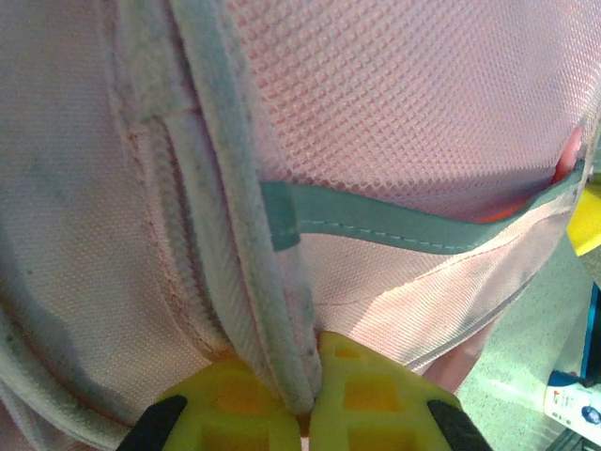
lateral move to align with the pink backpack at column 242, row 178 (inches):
left 0.4
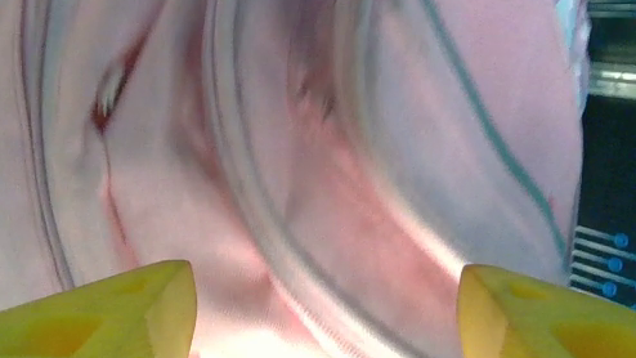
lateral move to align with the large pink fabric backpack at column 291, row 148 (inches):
left 0.4
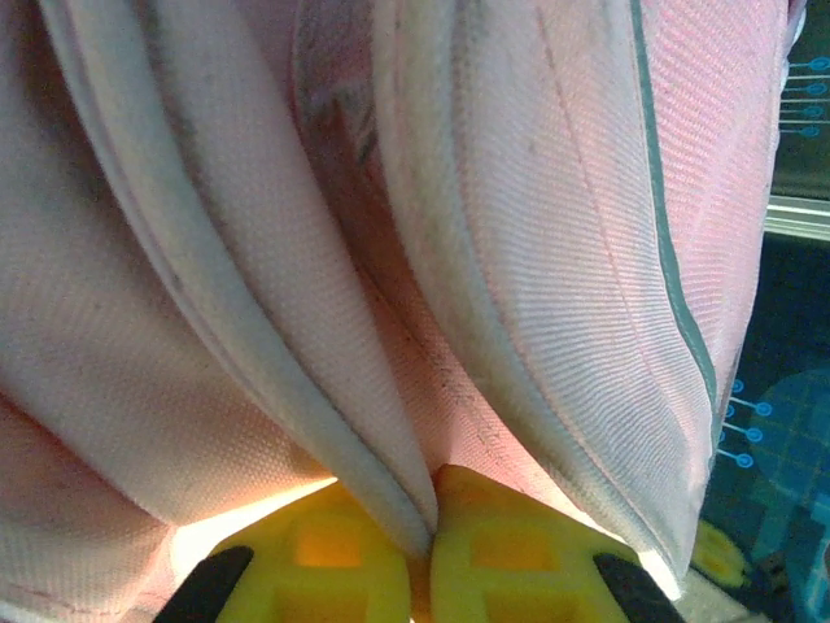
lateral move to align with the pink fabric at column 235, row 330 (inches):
left 0.8
